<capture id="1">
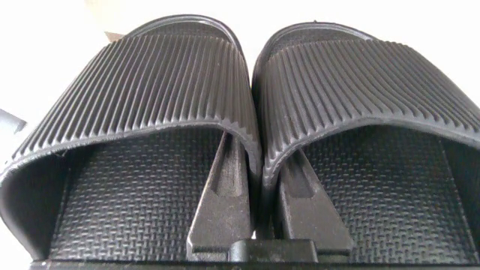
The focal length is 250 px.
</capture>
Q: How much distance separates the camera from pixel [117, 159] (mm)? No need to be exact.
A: 144
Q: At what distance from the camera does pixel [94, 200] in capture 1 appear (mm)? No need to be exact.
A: 130
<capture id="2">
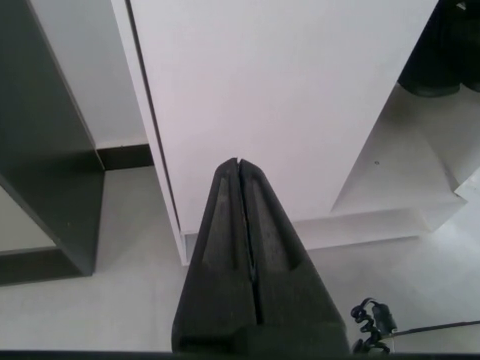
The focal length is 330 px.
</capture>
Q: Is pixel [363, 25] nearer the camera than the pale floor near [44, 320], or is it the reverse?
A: pixel [363, 25]
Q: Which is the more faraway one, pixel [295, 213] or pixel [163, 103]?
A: pixel [295, 213]
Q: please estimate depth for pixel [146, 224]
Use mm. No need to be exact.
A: 678
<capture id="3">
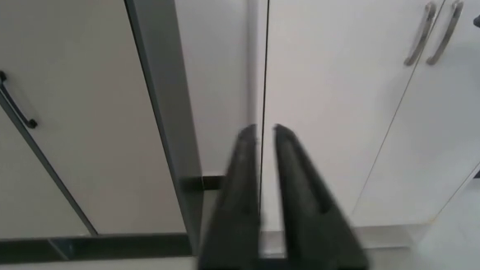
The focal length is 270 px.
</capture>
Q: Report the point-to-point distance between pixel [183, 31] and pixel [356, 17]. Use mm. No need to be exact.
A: 389
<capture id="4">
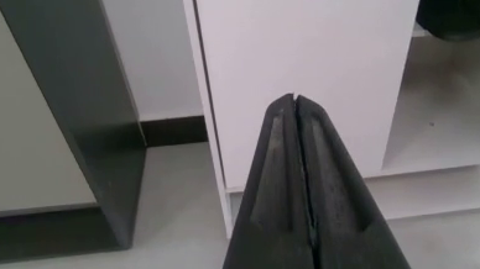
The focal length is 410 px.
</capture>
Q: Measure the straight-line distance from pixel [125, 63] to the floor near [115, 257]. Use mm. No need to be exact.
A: 354
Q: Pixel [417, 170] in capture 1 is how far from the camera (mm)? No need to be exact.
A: 136
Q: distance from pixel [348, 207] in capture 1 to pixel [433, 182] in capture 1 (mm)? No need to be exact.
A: 48
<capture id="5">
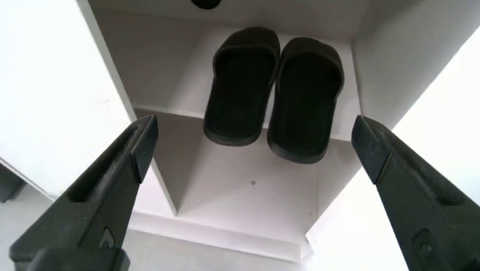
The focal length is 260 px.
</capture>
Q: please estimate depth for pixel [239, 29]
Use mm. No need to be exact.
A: 450
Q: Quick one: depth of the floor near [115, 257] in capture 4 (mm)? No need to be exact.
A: 719
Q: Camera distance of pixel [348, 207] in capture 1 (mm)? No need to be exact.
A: 132
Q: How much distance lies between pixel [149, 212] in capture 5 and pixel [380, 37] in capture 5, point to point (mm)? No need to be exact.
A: 486
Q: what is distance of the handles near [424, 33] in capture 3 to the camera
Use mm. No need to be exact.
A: 352
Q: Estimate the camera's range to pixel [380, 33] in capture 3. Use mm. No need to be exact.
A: 351
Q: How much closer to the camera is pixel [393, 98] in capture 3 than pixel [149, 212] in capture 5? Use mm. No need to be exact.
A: 96
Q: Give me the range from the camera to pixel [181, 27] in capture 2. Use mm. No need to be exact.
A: 263
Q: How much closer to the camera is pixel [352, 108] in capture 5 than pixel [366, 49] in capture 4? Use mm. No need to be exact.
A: 120
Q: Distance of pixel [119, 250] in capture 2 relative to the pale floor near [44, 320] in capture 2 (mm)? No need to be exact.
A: 177
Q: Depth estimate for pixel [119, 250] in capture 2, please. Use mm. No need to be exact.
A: 640
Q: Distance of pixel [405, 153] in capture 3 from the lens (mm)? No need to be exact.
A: 513
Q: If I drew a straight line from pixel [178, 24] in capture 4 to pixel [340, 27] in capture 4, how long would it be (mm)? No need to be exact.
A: 356
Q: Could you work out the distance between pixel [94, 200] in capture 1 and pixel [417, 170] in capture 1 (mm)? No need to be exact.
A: 177
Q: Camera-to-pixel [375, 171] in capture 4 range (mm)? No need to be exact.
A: 627
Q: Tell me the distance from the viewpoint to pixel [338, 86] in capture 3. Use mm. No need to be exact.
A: 407
